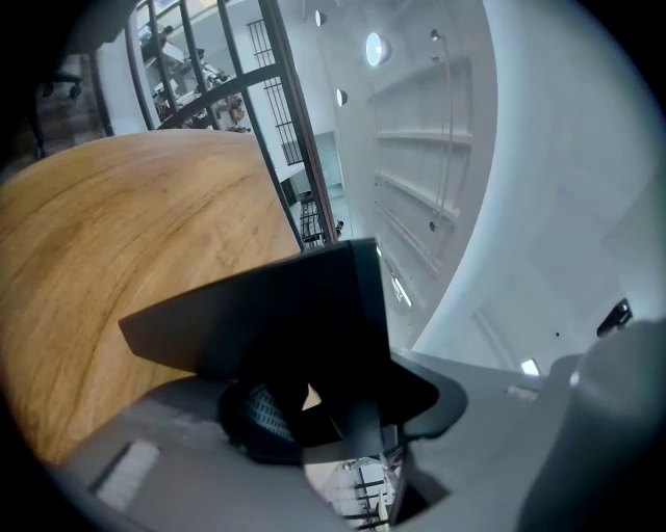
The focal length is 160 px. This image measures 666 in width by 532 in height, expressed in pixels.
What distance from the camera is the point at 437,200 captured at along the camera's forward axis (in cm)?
304.5

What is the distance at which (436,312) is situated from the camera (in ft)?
6.58

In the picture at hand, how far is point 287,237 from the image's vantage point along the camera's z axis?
679 millimetres

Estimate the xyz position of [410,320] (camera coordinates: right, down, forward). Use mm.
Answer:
(2627, 1893, 5220)

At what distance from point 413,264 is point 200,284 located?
5.31 m

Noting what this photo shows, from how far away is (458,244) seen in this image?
1.31 m

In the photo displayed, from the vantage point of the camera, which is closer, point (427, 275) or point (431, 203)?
point (431, 203)

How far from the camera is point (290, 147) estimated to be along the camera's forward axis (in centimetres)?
520.3

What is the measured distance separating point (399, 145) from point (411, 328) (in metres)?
6.01

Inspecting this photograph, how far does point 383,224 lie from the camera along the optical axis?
6301 mm

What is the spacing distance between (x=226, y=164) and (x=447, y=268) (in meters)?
1.98

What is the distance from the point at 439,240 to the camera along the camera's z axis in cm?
336.3

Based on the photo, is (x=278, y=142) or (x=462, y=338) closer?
(x=462, y=338)

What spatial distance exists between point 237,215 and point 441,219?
3970mm

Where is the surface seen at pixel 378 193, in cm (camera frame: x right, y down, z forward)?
(171.9, -316.4, 617.1)

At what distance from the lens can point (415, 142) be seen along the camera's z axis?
123.05 inches

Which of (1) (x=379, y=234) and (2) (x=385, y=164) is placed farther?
(1) (x=379, y=234)

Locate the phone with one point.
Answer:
(271, 311)
